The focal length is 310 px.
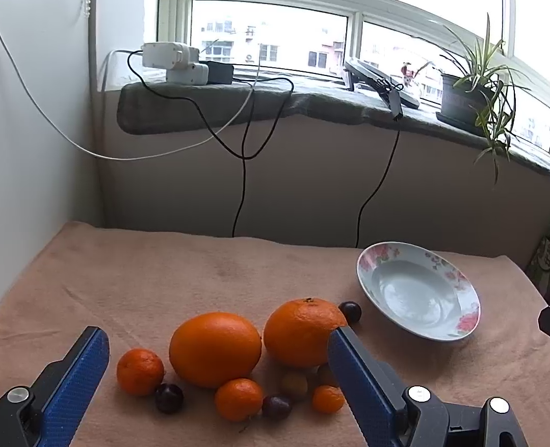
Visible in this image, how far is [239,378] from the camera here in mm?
231

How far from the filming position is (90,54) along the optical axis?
0.408m

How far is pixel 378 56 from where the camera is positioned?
1179 millimetres

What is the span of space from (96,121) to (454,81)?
29.41 inches

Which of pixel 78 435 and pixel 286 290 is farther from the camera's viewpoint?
pixel 286 290

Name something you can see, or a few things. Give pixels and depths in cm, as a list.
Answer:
- floral plate [417, 292]: 38.7 cm
- pale round fruit [294, 385]: 23.5 cm

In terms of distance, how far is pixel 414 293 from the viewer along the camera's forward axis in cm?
38.2

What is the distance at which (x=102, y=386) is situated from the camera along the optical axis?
0.210m

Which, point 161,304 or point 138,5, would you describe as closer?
point 161,304

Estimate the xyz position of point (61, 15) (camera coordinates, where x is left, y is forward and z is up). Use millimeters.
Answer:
(279, 293, 307)

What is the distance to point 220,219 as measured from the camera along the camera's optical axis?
0.572m

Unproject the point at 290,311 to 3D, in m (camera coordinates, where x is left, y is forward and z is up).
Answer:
(-0.015, 0.258, -0.074)

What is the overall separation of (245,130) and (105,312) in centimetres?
35.6

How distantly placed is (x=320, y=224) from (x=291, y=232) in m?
0.057

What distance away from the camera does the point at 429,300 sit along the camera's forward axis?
375mm

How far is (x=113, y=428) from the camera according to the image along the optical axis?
18.0 centimetres

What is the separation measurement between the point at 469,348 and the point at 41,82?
631 millimetres

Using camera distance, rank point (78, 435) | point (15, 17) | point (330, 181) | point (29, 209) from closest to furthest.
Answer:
point (78, 435)
point (15, 17)
point (29, 209)
point (330, 181)
